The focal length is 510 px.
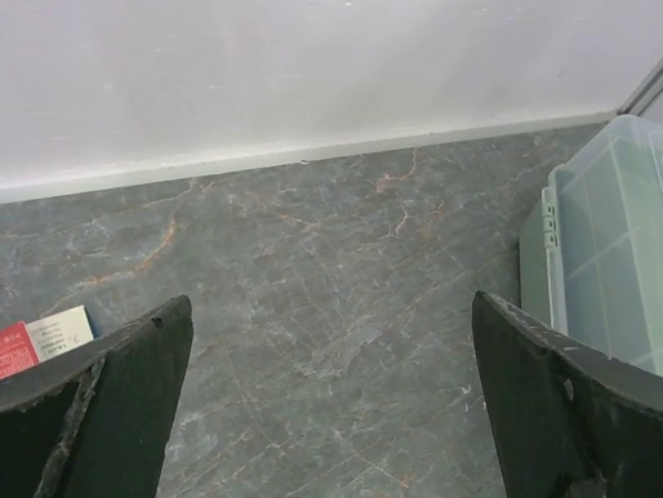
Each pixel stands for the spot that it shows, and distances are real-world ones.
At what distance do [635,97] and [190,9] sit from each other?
763 millimetres

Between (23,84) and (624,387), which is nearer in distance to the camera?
(624,387)

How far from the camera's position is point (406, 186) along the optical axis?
0.665 metres

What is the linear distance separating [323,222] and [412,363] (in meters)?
0.195

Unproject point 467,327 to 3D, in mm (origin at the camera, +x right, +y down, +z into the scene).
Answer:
(153, 88, 567)

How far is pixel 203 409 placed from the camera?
46.5 cm

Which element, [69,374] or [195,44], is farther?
[195,44]

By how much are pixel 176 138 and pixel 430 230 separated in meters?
0.326

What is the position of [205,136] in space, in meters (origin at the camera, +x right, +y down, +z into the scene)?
(-0.150, -0.135, 0.603)

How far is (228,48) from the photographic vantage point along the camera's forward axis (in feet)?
1.704

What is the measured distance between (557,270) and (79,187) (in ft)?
1.707

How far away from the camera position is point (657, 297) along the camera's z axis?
37.1cm

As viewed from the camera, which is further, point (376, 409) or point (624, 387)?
point (376, 409)

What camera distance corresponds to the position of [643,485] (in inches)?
2.64

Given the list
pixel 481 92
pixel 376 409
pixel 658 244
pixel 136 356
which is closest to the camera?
pixel 136 356

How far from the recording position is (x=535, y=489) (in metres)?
0.103

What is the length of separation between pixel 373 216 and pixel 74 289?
1.123ft

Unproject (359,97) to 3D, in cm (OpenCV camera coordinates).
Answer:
(3.5, -19.3, 64.0)

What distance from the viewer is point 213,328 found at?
1.671 feet

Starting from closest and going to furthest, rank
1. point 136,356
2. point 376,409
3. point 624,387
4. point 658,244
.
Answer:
1. point 624,387
2. point 136,356
3. point 658,244
4. point 376,409

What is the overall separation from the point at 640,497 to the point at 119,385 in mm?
91

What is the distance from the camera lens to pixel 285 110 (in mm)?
614

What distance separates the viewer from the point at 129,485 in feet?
0.349
